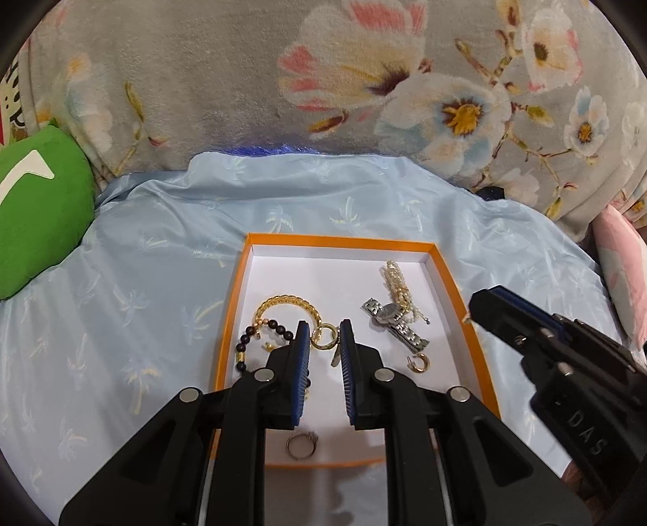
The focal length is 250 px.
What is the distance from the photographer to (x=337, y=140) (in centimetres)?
32.3

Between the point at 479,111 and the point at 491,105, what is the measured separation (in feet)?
0.08

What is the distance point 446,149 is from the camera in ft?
1.06

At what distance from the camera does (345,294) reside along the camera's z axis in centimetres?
23.8

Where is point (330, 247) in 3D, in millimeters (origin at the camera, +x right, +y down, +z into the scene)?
(8, -16, 259)

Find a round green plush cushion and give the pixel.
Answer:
(36, 219)

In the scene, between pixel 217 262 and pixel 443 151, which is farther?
pixel 443 151

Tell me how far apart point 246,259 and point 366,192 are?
0.17m

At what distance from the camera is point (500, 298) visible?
3.96 inches

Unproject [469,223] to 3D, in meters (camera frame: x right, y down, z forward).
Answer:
(0.198, -0.053, 0.293)

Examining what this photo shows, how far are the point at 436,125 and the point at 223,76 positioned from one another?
0.30 metres

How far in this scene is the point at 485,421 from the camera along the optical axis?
47mm

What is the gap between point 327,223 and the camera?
0.949ft

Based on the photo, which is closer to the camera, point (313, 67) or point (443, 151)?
point (313, 67)

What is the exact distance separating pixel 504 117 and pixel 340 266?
34.5 centimetres

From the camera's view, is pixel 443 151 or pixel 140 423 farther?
pixel 443 151

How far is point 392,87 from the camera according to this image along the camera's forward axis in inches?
9.96

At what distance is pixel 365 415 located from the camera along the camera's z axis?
64 millimetres
